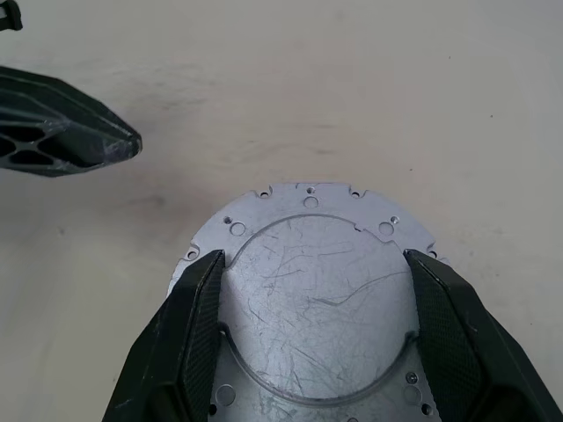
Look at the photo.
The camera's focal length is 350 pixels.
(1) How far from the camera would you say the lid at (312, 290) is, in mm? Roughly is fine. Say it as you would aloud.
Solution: Ninety-six millimetres
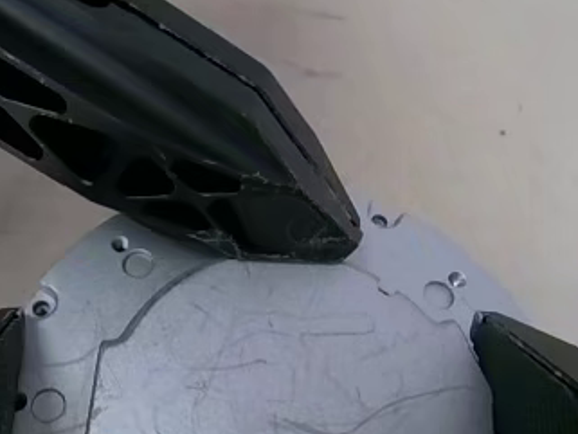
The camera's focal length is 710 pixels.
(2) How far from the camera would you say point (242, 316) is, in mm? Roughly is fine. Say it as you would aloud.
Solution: One hundred one millimetres
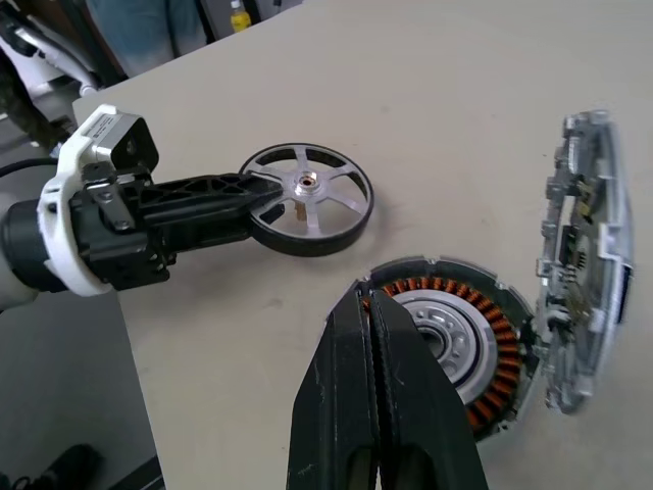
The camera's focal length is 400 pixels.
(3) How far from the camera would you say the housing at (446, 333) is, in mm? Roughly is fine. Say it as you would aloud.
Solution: One hundred sixty-four millimetres
